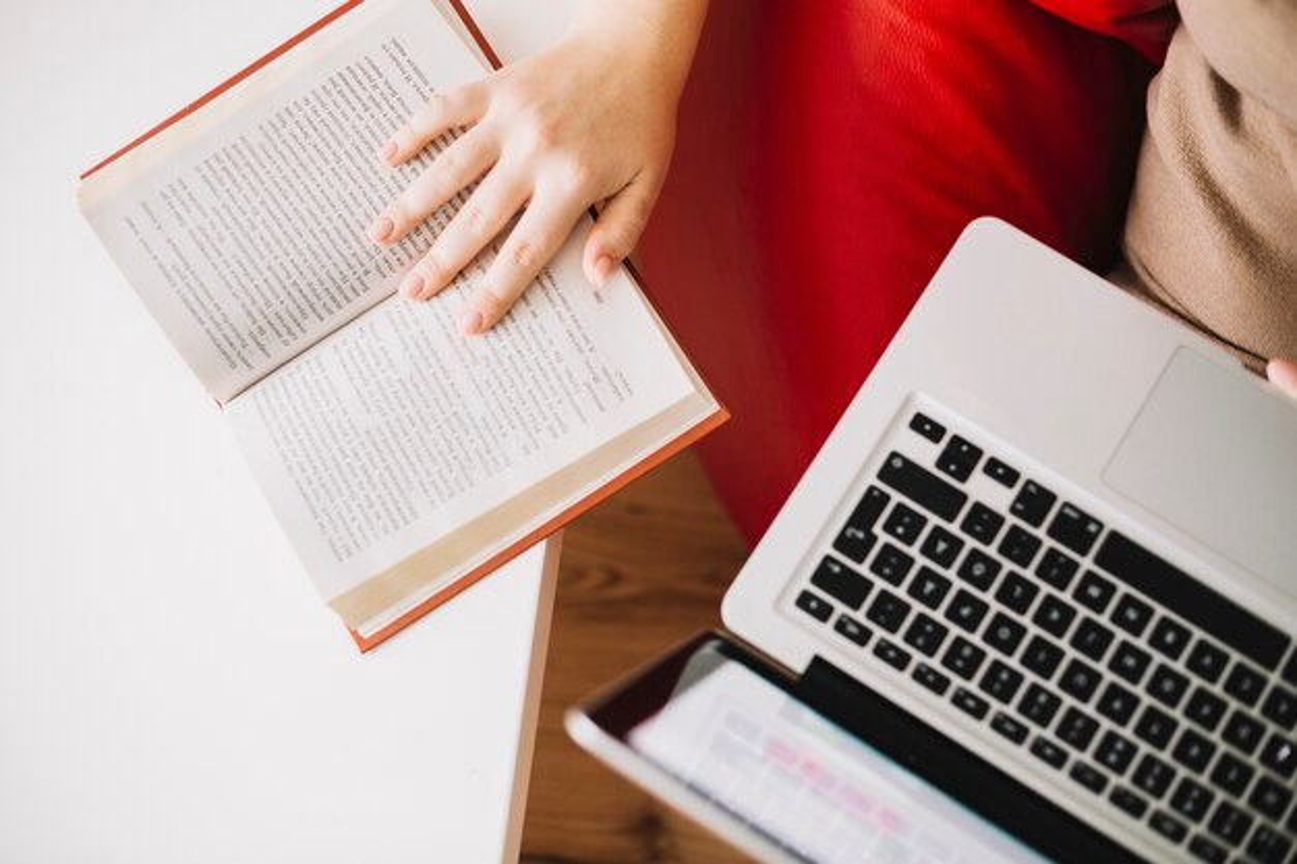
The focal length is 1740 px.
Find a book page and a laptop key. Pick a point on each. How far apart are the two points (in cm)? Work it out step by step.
Book page: pixel (448, 413), depth ≈ 79.8 cm
Laptop key: pixel (923, 487), depth ≈ 76.5 cm
Offset in the image plane ≈ 21.5 cm
Depth offset = 79.8 − 76.5 = 3.3 cm
Straight-line distance = √(offset in the image plane² + depth offset²) = √(21.5² + 3.3²) = 21.8 cm
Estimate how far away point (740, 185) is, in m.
0.931
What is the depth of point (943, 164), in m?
0.872
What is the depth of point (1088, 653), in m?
0.758
